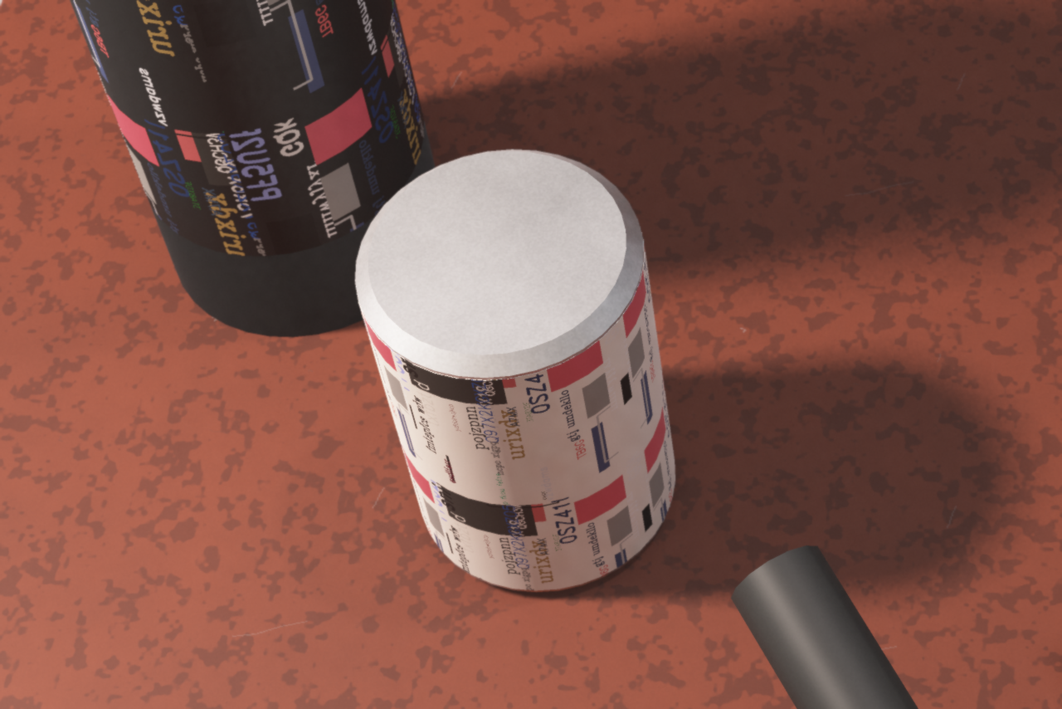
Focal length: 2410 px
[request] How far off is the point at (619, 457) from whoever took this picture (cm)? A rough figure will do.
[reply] About 64 cm from the camera.
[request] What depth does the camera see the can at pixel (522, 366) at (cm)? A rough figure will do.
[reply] It's about 59 cm away.
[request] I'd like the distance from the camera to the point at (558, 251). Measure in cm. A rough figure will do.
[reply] It's 61 cm away.
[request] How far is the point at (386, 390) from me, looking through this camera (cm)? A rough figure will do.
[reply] Around 64 cm.
